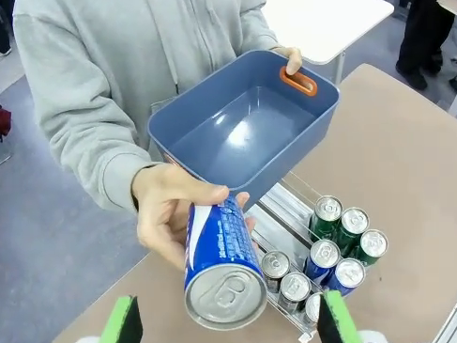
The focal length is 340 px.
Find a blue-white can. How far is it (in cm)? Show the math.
Position in the image: (223, 265)
Edges: (185, 275), (255, 256)
Span in pixels = sqrt((255 - 185)^2 + (275 - 256)^2) = 73 px
Physical span: about 4.8 cm
Distance = focal length * physical span / span in pixels = 340 * 4.8 / 73 = 22.4 cm
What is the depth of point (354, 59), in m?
2.287
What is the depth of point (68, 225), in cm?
179.5
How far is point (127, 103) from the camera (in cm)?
56.6
